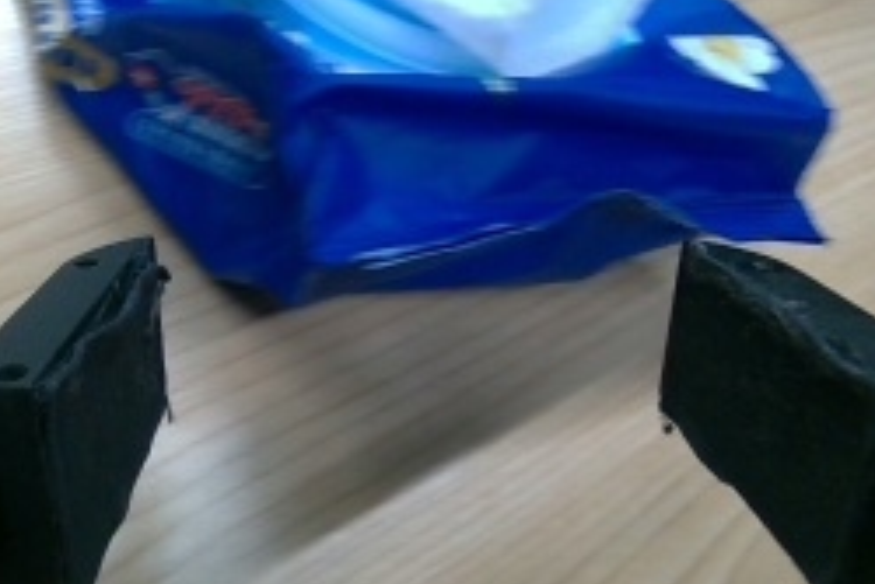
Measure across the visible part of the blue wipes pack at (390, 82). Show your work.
Physical size ≈ 15.0 cm
Opposite edges: (47, 82), (813, 82)
Size in the image = 813 - 47 = 766 px
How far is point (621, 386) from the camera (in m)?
0.150
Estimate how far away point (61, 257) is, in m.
0.142
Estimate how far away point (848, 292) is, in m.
0.180
